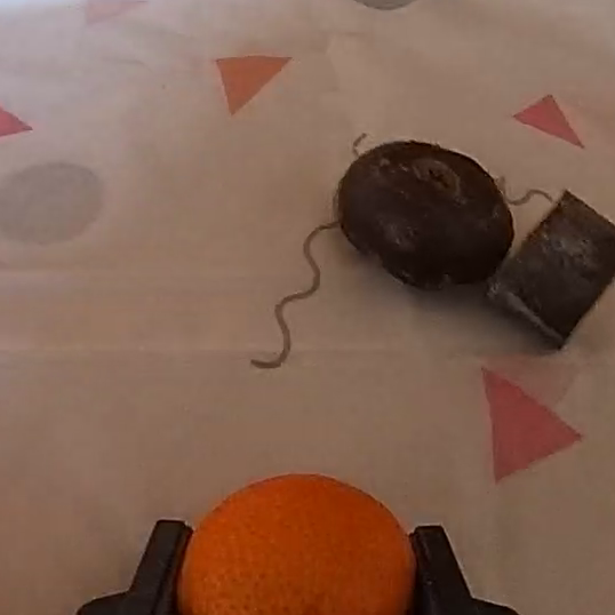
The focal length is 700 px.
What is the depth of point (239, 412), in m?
0.142
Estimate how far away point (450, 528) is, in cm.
13.3
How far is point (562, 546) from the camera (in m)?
0.134
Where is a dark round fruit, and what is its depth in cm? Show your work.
Pixel: (413, 205)
Edges: (355, 161), (497, 264)
Size in pixels = √((497 - 355)² + (264 - 161)²) = 175 px
Physical size ≈ 4.2 cm
Depth = focal length · physical size / size in pixels = 700 · 4.2 / 175 = 16.8 cm
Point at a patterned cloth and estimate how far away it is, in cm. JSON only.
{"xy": [70, 313], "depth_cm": 14.9}
